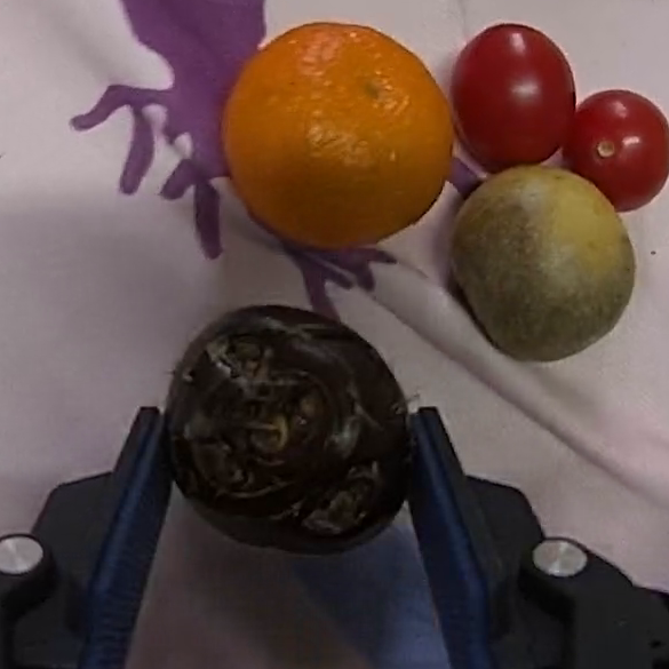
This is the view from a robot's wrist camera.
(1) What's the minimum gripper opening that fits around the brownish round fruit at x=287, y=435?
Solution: around 3.9 centimetres
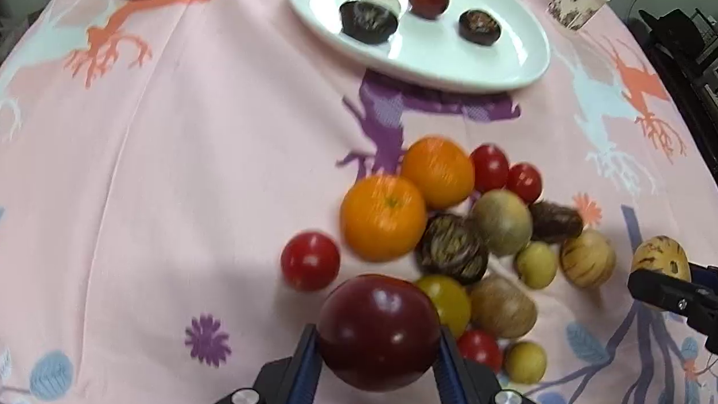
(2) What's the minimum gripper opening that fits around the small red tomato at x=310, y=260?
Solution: around 3.0 centimetres
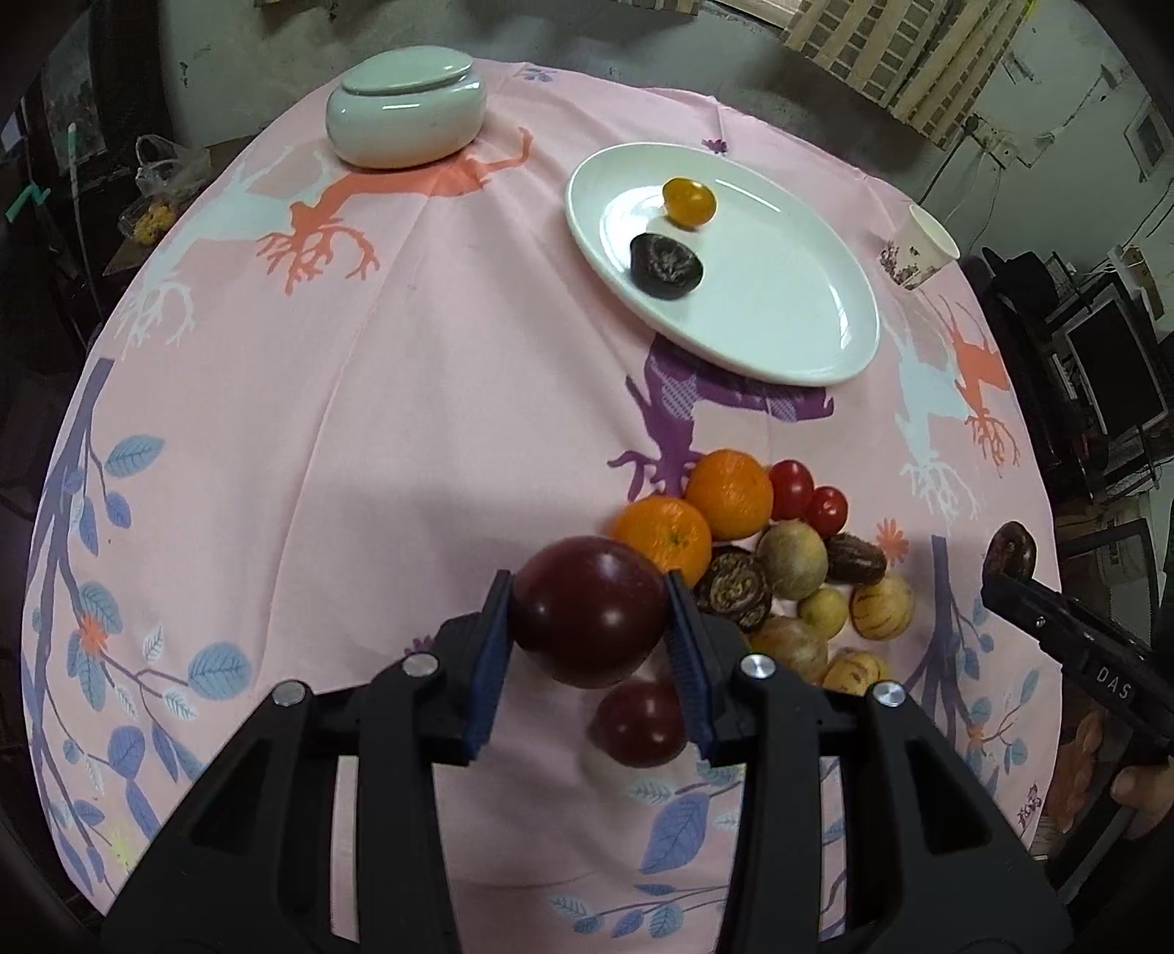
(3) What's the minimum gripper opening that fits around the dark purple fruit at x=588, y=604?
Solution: around 3.8 centimetres
